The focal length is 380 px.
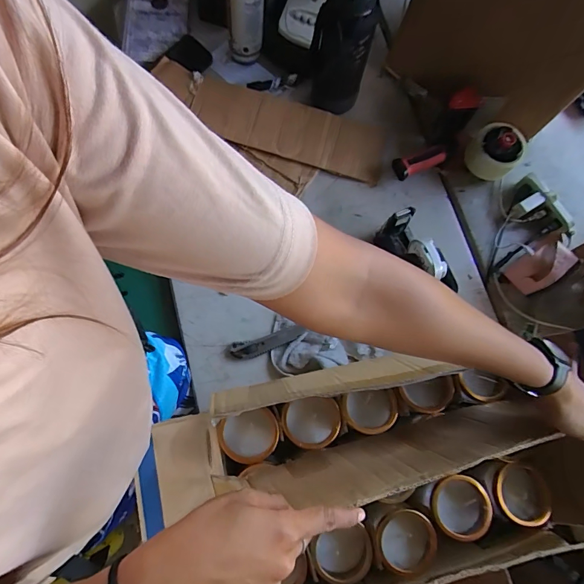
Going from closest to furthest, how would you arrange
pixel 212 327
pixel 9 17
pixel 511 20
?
pixel 9 17 → pixel 212 327 → pixel 511 20

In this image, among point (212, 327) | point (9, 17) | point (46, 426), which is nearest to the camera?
point (9, 17)

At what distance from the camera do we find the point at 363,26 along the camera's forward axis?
2.216 ft

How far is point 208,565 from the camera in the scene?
0.794ft

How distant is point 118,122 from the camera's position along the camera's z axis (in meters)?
0.159

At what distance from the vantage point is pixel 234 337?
0.691m

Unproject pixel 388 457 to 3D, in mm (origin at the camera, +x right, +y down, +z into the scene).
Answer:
(106, 184, 415)

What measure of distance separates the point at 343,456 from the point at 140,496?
9.21 inches

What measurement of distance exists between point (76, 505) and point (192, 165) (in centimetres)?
31.2

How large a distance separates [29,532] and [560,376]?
45.3 centimetres

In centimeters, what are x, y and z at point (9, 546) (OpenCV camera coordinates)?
(-19.1, 17.2, 23.7)

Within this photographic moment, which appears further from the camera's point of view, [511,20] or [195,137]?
[511,20]

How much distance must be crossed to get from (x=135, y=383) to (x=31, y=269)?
0.179m

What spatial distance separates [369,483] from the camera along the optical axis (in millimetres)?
358

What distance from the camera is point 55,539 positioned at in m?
0.293

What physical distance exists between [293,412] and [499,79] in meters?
0.802

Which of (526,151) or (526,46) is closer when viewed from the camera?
(526,46)

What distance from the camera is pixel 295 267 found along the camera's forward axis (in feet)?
0.756

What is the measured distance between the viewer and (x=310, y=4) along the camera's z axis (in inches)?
33.69

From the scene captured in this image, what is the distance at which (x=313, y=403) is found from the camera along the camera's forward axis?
0.534 m

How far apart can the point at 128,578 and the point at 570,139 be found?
1.216m

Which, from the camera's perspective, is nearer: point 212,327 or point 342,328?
point 342,328

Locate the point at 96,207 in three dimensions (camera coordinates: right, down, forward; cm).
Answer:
(-9.6, -4.1, 18.4)
